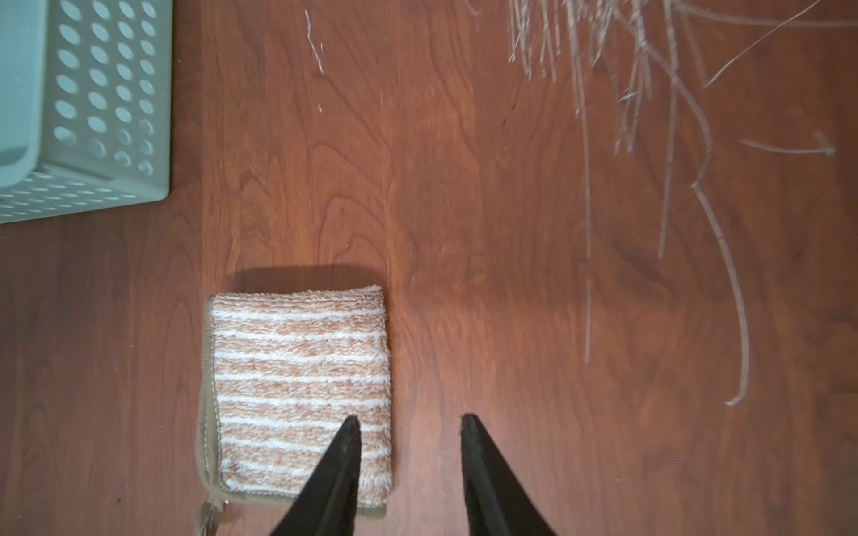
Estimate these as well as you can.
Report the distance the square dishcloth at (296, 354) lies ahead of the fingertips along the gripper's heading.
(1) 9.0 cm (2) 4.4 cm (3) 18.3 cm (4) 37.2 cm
(1) 9.0 cm
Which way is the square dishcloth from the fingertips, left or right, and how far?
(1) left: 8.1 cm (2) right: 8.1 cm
(1) left: 8.1 cm
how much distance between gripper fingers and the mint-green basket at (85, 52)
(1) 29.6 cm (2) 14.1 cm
(1) 29.6 cm
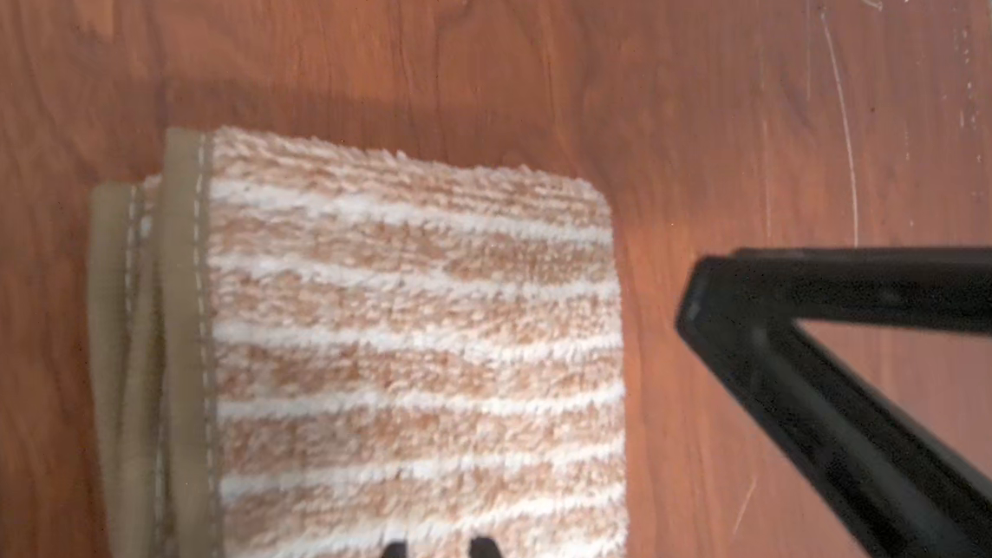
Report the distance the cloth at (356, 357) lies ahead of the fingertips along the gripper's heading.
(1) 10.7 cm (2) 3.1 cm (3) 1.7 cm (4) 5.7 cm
(2) 3.1 cm
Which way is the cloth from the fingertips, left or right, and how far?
left: 1.8 cm
